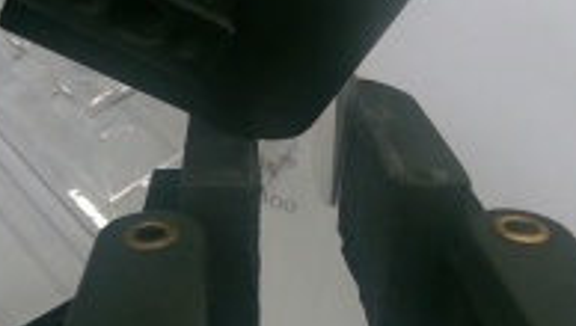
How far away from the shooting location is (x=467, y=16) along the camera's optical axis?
0.295 meters

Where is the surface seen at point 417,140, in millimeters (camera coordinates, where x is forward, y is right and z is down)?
(85, 17, -3)

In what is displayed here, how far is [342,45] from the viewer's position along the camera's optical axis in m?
0.073

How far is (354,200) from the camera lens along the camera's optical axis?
92 millimetres

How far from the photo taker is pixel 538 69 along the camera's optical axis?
10.88 inches

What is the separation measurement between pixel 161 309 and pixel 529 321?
3.4 centimetres

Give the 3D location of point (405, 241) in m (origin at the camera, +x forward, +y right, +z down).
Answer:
(0.078, 0.014, 0.009)

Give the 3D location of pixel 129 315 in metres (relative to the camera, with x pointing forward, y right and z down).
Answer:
(0.061, -0.015, 0.014)

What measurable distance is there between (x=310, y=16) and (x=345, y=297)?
0.474 ft

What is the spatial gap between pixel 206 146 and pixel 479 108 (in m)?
0.193

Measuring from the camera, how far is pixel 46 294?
193 mm

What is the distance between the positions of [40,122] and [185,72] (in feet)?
0.600

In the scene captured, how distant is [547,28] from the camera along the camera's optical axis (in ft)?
0.965

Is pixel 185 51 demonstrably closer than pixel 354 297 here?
Yes

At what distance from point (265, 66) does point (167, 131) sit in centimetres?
16.9

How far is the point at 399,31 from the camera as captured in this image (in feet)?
0.933

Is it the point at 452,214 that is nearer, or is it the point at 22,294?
the point at 452,214

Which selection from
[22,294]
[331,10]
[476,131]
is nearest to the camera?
[331,10]

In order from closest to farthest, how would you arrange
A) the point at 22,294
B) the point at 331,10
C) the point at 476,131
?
the point at 331,10
the point at 22,294
the point at 476,131

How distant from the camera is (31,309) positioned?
190 mm

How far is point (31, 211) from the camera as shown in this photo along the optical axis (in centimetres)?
21.1

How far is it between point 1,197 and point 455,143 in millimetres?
164
